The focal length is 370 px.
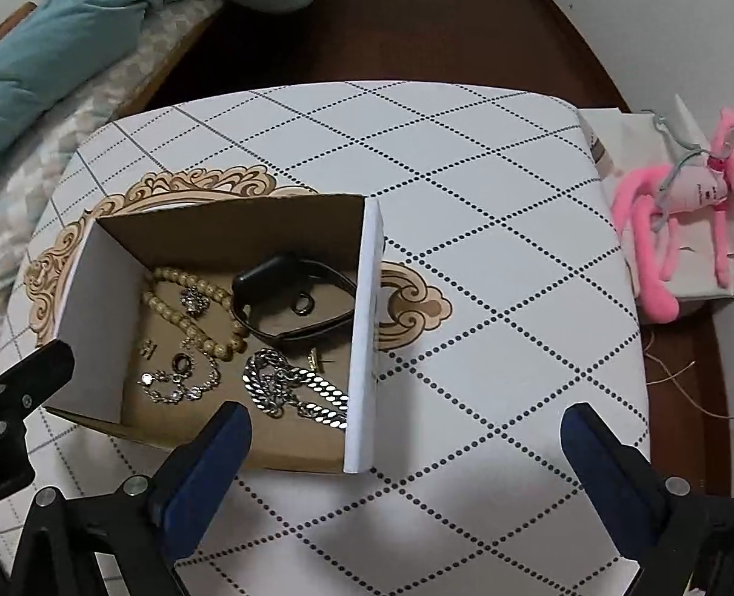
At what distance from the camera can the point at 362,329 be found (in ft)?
0.46

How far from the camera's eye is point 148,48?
0.46m

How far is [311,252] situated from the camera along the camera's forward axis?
20.8 cm

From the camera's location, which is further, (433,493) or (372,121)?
(372,121)

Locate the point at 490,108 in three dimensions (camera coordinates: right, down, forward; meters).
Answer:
(0.103, -0.166, 0.283)

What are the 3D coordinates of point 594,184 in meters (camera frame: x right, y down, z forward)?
(0.175, -0.090, 0.243)

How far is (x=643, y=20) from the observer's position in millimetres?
568

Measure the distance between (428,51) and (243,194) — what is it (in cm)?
110.4

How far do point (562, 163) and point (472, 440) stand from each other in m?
0.22

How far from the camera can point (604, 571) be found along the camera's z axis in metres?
0.14

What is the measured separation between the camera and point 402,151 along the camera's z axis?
26.8cm

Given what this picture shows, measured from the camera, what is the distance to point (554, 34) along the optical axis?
1082 mm

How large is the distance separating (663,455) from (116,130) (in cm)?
102.1

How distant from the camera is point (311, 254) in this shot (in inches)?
8.27

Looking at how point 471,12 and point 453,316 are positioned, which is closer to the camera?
point 453,316

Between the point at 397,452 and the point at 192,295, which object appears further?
the point at 192,295

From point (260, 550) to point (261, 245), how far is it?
0.17 metres

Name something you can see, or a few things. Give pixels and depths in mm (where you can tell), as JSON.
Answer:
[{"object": "black band", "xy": [293, 300]}, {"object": "crystal bracelet", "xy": [178, 387]}, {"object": "open cardboard box", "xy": [363, 336], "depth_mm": 140}, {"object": "pink plush toy", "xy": [687, 203], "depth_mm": 456}, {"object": "silver chain", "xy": [296, 387]}, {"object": "wooden bead bracelet", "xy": [190, 312]}]
